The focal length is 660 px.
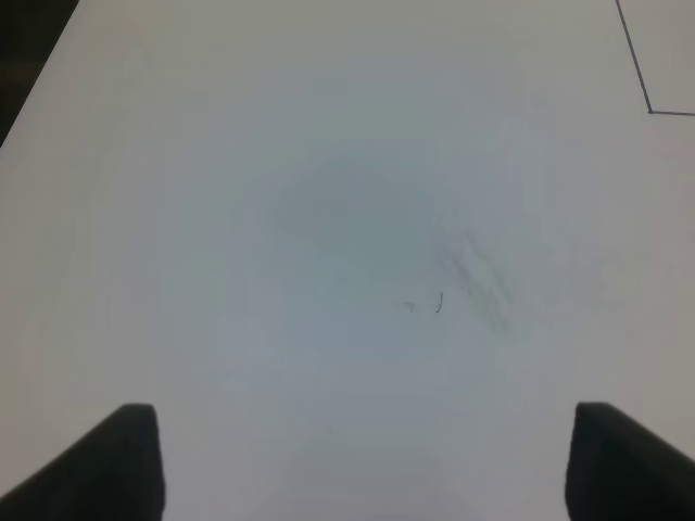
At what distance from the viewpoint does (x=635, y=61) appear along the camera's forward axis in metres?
0.518

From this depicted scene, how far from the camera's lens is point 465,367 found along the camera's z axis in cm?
37.3

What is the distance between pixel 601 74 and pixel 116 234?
0.374m

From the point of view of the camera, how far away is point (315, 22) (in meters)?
0.550

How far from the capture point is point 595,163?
0.457 m

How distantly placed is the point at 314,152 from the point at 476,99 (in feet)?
0.428

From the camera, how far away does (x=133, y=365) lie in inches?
14.78

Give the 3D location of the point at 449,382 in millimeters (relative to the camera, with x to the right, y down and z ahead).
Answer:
(57, 70, 367)

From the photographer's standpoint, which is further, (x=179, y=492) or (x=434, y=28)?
(x=434, y=28)

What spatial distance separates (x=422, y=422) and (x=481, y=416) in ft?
0.104

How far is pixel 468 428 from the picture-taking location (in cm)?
35.3

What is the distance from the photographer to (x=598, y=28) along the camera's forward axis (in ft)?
1.772

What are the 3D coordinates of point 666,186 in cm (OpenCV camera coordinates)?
(21.3, -4.7, 44.5)

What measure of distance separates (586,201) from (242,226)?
227 mm

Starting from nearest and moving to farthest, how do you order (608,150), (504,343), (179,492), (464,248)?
(179,492), (504,343), (464,248), (608,150)

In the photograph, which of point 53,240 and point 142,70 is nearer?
point 53,240

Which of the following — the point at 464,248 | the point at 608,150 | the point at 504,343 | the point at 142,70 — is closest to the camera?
the point at 504,343

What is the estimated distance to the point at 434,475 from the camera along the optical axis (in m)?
0.339

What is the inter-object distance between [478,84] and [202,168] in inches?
8.54

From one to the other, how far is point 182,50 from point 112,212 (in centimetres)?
16.6

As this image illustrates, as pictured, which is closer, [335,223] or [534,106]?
[335,223]

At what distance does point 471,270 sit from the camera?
40.9 cm

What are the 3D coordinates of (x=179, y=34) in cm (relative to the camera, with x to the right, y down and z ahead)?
(-13.6, -18.2, 54.3)
